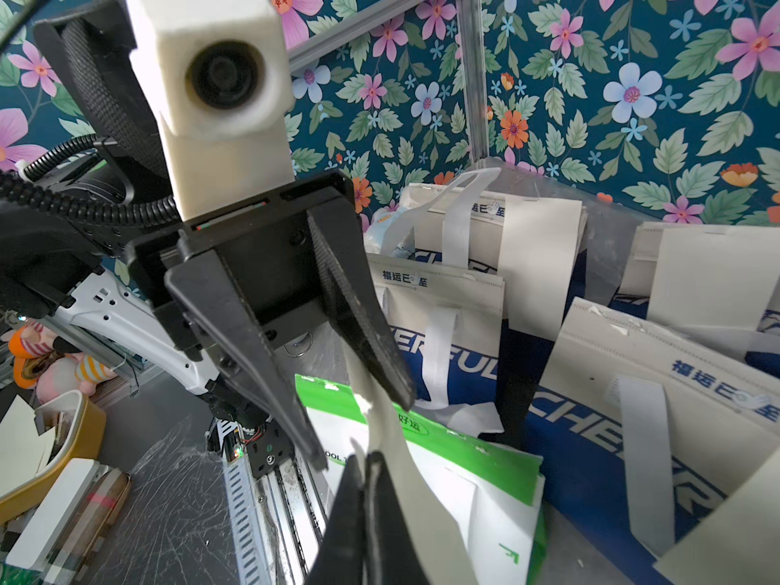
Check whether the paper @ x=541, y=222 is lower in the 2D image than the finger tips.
no
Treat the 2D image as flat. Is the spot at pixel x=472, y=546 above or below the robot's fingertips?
below
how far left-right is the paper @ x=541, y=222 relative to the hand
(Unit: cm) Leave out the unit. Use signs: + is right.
17.5
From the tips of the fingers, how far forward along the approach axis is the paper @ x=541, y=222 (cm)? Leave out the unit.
24.6
